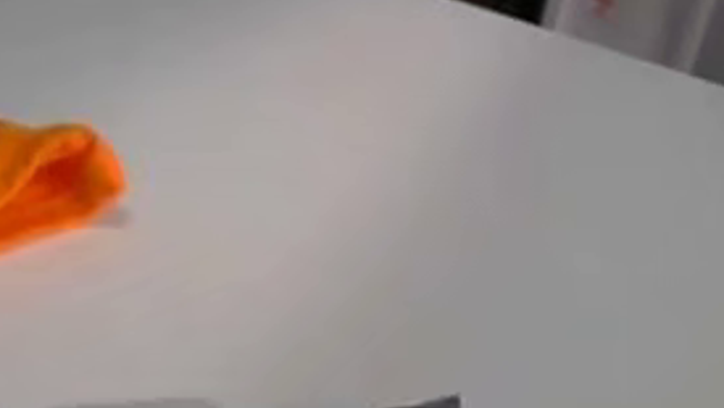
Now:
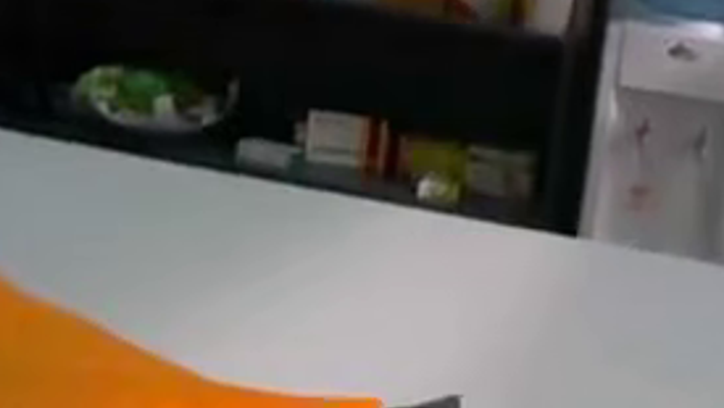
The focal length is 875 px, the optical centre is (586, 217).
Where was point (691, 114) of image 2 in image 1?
out of view
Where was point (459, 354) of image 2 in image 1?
[423, 121]
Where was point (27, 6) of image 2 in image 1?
out of view
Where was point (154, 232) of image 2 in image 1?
out of view
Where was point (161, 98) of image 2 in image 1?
out of view
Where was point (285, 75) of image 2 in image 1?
out of view
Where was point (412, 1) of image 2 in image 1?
out of view
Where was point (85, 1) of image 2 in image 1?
out of view
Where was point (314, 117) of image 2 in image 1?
out of view
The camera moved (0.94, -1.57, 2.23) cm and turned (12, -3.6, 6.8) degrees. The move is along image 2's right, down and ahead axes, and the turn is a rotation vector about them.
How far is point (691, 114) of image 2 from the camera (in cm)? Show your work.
In image 1: out of view, so can't triangulate
Depth ≈ 155.7 cm
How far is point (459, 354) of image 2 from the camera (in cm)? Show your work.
In image 1: (423, 121)
Lens distortion: small
Without the rotation = (423, 121) rotated by (-12, 3.6, -6.8) degrees = (480, 321)
Shift in y = 321 − 354 = -33 px
Pixels from centre = 321 − 217 = 104 px
Depth = (focal length × move down − pixels from centre × move ahead) ÷ shift = (875 × (-1.57) − 104 × 2.23) ÷ (-33) = (-1373.75 − 231.92) ÷ (-33) = -1605.67 ÷ (-33) = 48.7 cm
